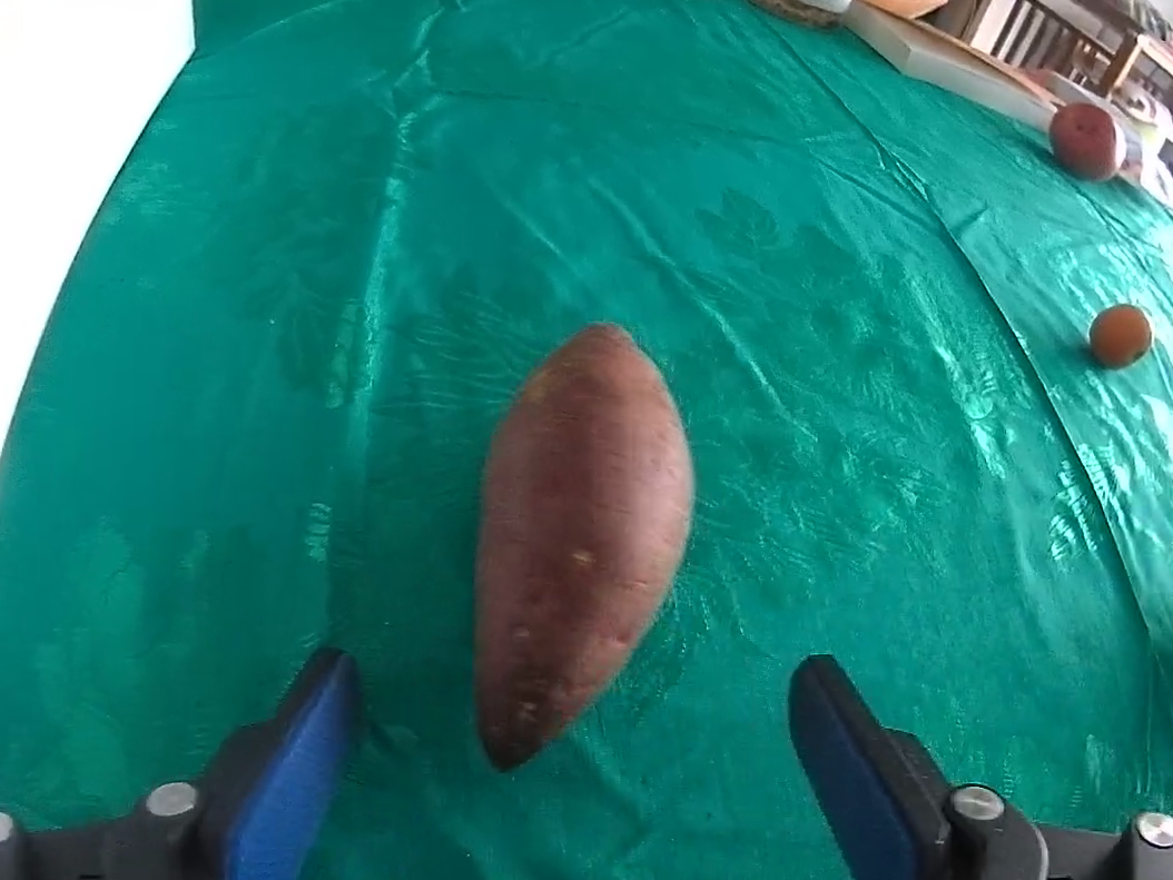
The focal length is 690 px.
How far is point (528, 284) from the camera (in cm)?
18.9
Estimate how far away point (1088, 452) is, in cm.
20.3
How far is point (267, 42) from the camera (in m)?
0.26
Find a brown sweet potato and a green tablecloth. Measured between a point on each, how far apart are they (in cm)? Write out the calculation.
Brown sweet potato: pixel (580, 523), depth ≈ 11.3 cm
Green tablecloth: pixel (802, 245), depth ≈ 22.9 cm
Gap across the image ≈ 12.4 cm
Depth gap = 22.9 - 11.3 = 11.6 cm
Straight-line distance = √(gap across the image² + depth gap²) = √(12.4² + 11.6²) = 17.0 cm
